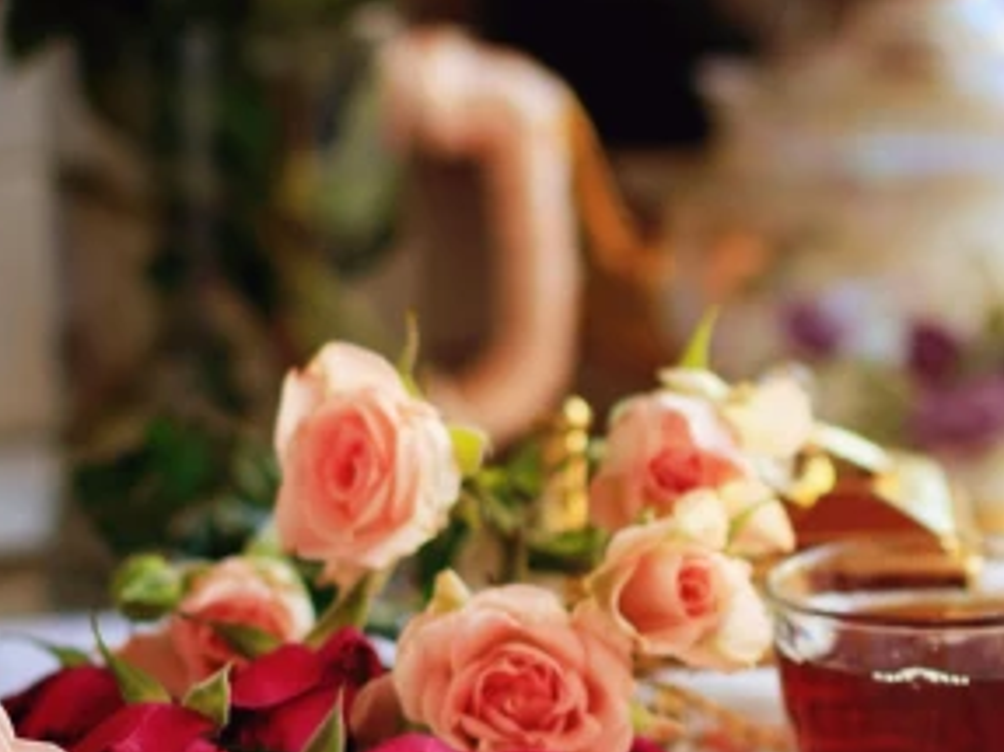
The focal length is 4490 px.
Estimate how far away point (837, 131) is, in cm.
160.0
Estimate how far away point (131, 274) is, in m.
1.469
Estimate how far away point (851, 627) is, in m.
0.993
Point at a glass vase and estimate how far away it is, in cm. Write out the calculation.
Position in the image: (215, 260)
Endpoints: (124, 547), (285, 29)
Apparent size = √((285 − 124)² + (547 − 29)²) = 542 px
Physical size ≈ 17.7 cm
Distance from the camera = focal length × physical size ÷ apparent size = 4490 × 17.7 ÷ 542 = 146.6 cm
